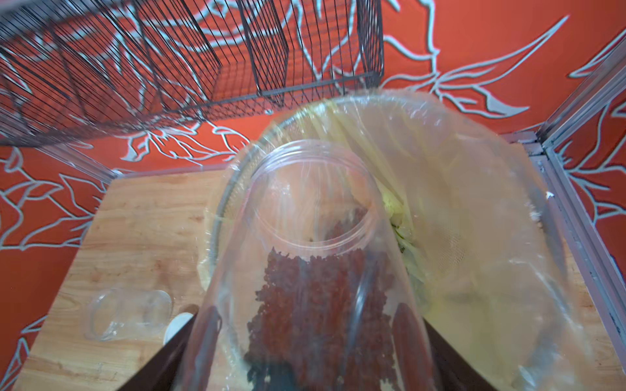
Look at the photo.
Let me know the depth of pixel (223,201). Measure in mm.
about 215 mm

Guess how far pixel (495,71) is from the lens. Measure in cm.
about 36.8 cm

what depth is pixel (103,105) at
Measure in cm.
about 47.4 cm

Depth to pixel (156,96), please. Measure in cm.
about 45.2 cm

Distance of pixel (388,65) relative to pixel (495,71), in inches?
about 7.1 in

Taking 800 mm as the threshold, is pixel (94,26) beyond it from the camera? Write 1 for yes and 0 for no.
0

